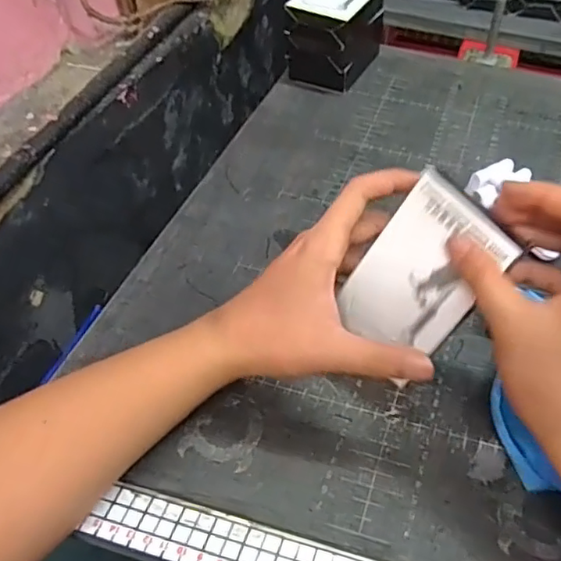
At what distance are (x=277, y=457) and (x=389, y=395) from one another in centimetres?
8.6

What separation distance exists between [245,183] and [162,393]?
0.868 feet

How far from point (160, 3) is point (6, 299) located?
0.58 metres

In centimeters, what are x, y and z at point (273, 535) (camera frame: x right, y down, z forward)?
(-0.3, 14.5, 31.1)

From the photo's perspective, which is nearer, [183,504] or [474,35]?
[183,504]

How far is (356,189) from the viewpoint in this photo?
1.114 feet

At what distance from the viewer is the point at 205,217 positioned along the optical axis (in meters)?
0.50

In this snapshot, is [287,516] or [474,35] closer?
[287,516]

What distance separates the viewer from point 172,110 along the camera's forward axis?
101.4cm

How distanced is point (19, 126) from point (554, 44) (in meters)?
0.73

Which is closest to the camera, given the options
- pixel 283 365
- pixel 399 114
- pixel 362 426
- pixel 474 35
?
pixel 283 365

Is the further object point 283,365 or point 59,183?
point 59,183

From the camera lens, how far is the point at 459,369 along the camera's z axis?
0.38m

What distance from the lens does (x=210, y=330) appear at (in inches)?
13.18

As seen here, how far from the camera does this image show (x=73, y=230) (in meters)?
0.85

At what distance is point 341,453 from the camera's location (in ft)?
1.13

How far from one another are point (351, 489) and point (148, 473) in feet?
0.40

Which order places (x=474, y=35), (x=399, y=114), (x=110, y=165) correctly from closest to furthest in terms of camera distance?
1. (x=399, y=114)
2. (x=474, y=35)
3. (x=110, y=165)

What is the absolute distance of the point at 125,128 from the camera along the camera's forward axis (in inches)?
35.90

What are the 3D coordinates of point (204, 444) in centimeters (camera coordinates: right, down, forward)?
(-4.6, 10.4, 35.3)

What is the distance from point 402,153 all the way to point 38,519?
44.4cm

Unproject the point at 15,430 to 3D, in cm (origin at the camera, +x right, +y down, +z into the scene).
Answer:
(-13.0, 7.6, 29.3)

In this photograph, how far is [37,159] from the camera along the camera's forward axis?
0.75 metres
